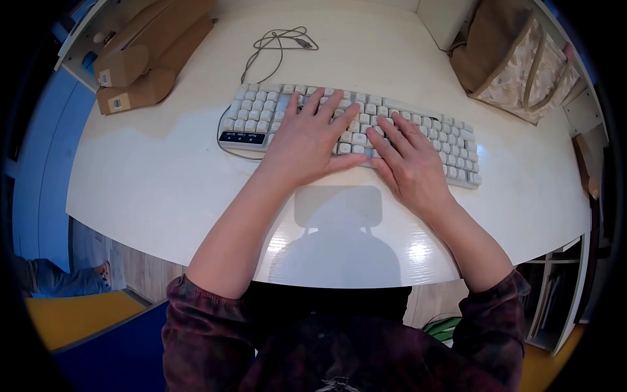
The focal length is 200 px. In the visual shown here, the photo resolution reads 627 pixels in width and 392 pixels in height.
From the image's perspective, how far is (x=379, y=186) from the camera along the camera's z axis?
0.896 ft

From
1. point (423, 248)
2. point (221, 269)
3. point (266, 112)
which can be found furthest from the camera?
point (266, 112)

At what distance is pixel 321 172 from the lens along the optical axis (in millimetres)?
245

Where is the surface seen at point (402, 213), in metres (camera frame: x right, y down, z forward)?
(0.132, 0.031, 0.262)

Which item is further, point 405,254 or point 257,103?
point 257,103

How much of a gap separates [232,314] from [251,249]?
0.305 feet

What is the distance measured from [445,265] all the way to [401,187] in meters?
0.150

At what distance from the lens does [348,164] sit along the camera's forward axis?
25.0 centimetres

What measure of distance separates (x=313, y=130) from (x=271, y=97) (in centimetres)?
10.9

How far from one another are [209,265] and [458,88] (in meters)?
0.548

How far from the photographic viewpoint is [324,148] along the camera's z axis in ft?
0.787

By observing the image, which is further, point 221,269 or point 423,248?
point 423,248

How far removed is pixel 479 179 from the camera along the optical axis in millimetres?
238

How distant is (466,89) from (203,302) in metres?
0.590

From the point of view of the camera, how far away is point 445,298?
2.801 feet

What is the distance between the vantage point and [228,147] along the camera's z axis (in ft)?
0.900

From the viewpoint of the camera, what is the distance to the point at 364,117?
27.3cm

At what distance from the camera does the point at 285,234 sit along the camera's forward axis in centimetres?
26.5

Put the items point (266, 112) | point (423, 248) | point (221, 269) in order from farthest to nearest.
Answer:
point (266, 112), point (423, 248), point (221, 269)

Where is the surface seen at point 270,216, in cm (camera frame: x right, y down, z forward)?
(-4.6, 2.9, 23.4)

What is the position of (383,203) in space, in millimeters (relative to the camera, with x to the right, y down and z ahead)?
(104, 16, 267)

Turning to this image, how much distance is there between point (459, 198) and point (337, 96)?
0.260 meters
